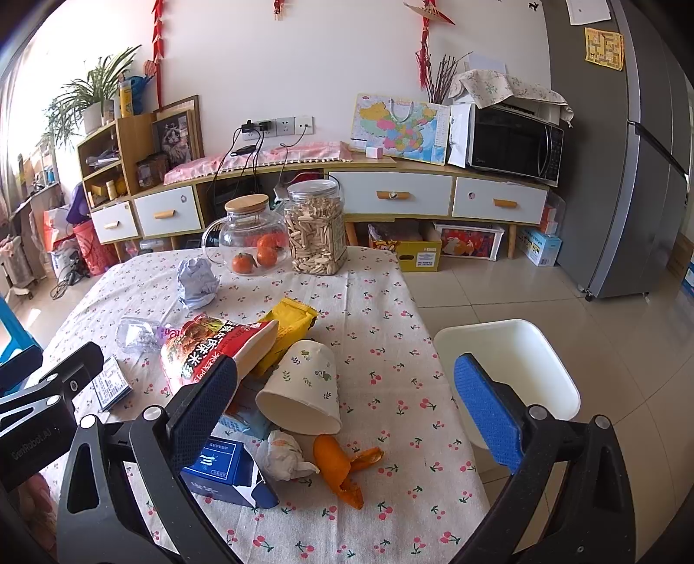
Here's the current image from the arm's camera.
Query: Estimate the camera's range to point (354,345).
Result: 33 centimetres
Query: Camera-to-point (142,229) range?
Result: 100 centimetres
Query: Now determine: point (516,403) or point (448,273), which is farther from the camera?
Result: point (448,273)
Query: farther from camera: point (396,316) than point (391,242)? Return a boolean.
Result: false
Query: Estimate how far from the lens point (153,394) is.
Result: 25 centimetres
